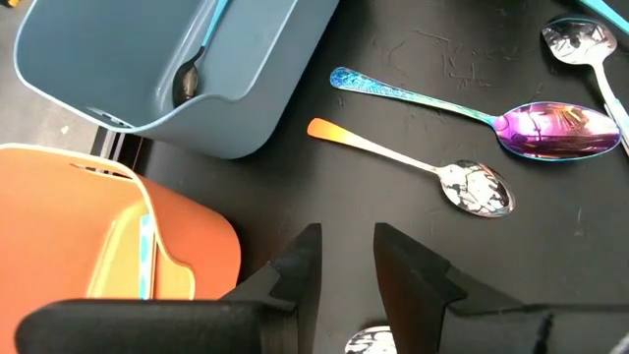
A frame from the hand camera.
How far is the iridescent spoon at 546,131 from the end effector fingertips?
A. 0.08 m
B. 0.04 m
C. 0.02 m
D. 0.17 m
D
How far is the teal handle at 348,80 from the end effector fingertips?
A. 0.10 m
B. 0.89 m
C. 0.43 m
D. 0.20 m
D
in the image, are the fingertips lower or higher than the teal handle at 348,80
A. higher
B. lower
B
